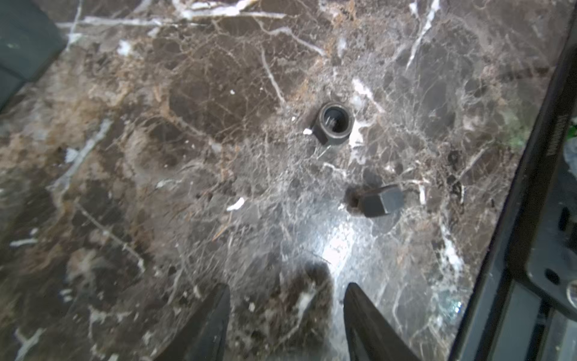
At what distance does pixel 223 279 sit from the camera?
0.341 ft

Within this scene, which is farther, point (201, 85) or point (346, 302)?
point (201, 85)

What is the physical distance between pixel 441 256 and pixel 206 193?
0.469ft

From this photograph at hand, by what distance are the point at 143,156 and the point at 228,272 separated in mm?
72

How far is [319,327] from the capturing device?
0.351 ft

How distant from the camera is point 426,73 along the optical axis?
141 mm

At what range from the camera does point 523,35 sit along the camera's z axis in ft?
0.522

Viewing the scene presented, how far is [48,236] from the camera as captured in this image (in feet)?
0.315

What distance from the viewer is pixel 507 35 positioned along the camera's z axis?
157 millimetres

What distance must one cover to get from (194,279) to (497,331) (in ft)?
0.575

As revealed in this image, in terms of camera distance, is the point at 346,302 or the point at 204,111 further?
the point at 204,111

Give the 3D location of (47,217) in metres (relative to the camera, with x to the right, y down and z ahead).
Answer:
(-0.115, 0.017, 0.097)

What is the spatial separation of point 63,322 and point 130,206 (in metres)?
0.054

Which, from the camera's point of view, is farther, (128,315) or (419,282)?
(419,282)

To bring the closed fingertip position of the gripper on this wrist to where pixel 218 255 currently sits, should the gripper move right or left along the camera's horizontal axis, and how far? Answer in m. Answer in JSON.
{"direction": "left", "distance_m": 0.035}

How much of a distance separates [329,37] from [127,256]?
167 millimetres

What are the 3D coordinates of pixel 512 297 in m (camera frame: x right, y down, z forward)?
(0.137, 0.067, 0.122)

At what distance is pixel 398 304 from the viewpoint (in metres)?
0.115

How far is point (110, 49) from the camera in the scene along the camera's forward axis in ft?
0.371

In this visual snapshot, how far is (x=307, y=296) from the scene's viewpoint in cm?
10.8

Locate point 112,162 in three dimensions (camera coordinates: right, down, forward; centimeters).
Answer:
(-9.0, -0.8, 10.5)

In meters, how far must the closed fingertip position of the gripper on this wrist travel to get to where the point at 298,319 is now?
0.022

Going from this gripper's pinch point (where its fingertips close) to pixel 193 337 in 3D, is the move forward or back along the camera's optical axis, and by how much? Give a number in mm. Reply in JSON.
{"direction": "back", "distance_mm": 31}

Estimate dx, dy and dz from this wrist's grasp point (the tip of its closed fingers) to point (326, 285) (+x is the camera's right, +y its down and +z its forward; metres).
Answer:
(0.022, 0.004, 0.015)

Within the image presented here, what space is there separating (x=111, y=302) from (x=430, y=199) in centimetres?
18.2
